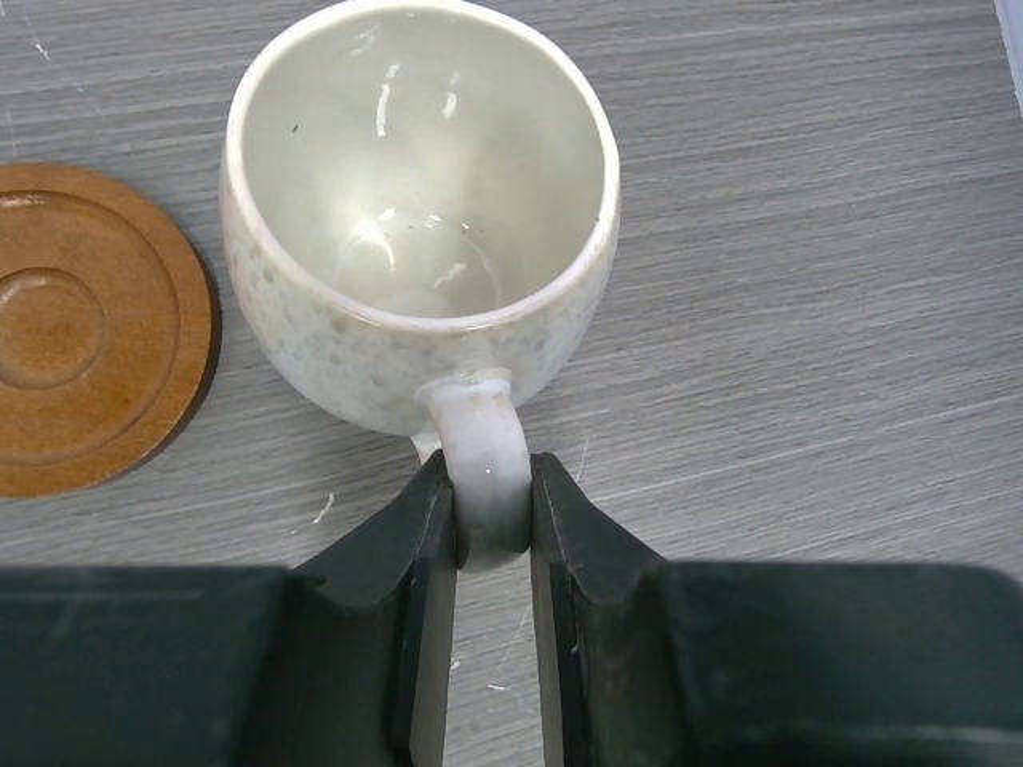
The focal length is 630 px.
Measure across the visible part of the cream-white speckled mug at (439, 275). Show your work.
Actual size ≈ 8.0 cm
Edges: (222, 211), (588, 320)
Size in the image = √((588 − 222)² + (320 − 211)²) = 382 px
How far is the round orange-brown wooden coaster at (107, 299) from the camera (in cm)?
20.8
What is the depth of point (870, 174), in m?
0.265
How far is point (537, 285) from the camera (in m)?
0.171
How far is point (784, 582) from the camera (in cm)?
3.4
